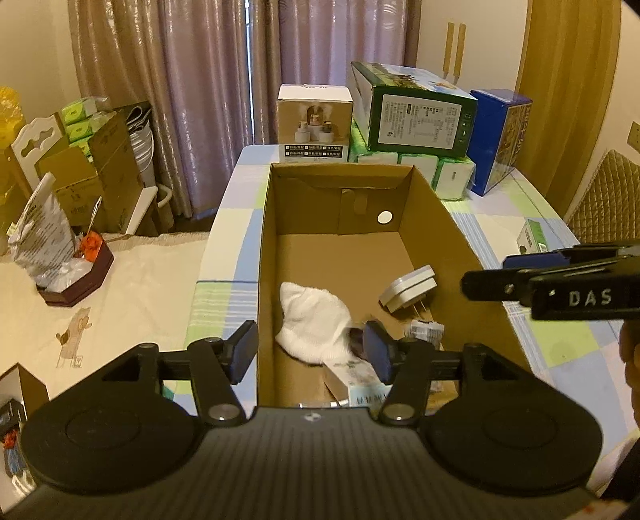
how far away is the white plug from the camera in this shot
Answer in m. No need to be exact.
around 0.34 m
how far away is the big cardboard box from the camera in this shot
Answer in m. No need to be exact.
around 0.45 m
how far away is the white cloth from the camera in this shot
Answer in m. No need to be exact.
around 0.32 m
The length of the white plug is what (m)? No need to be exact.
around 0.08 m
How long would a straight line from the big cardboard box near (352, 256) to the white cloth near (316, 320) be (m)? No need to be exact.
around 0.16 m
